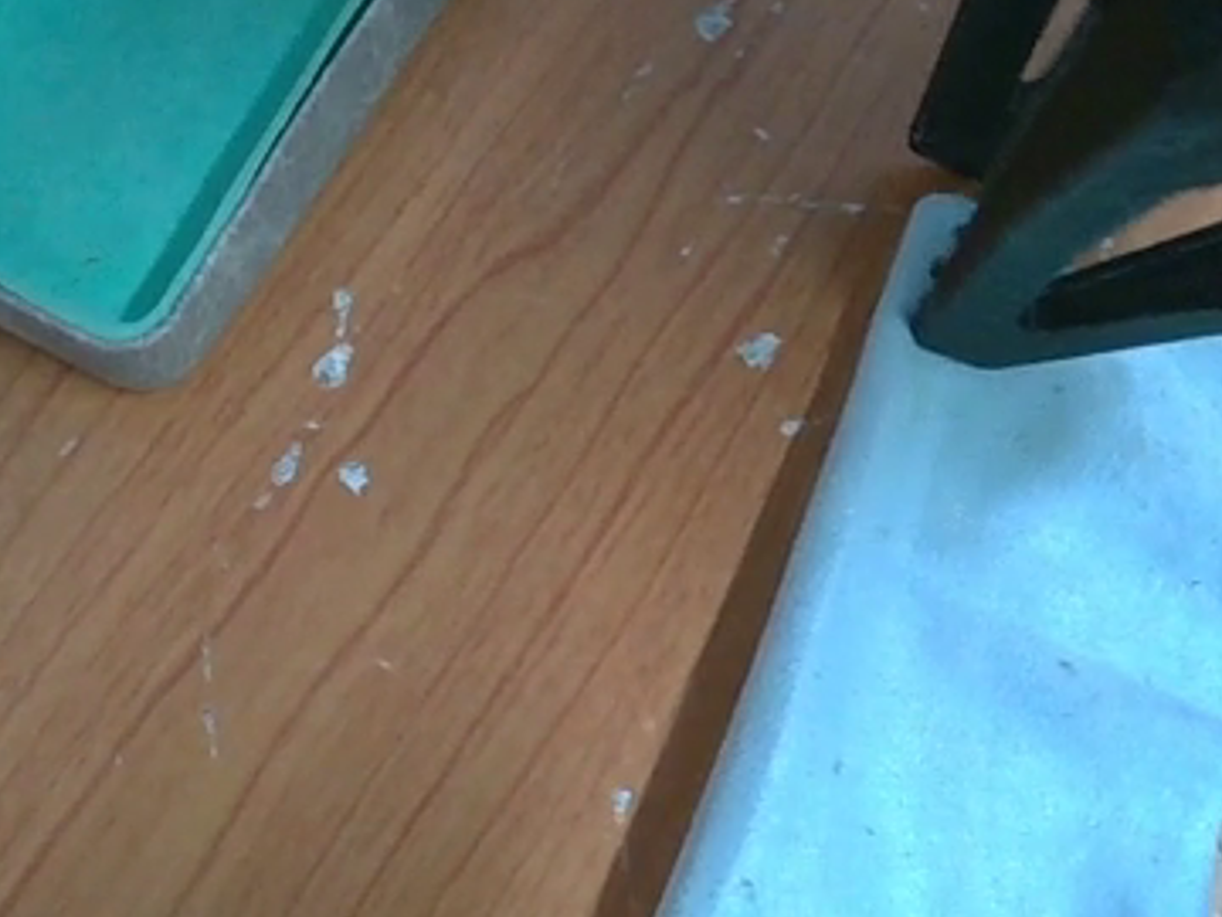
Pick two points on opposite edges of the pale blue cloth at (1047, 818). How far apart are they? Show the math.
Actual size ≈ 6.5 cm
Edge pixels: (736, 704), (1217, 881)
Size in the image = √((1217 − 736)² + (881 − 704)²) = 513 px
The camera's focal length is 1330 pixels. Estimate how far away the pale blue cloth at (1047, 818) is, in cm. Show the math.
Distance = focal length × actual size / size in the image = 1330 × 6.5 / 513 = 16.9 cm
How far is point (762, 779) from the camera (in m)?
0.169
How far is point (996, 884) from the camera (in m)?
0.166
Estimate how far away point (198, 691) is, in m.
0.170
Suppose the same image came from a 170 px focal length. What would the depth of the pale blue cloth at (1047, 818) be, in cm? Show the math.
Distance = focal length × actual size / size in the image = 170 × 6.5 / 513 = 2.2 cm
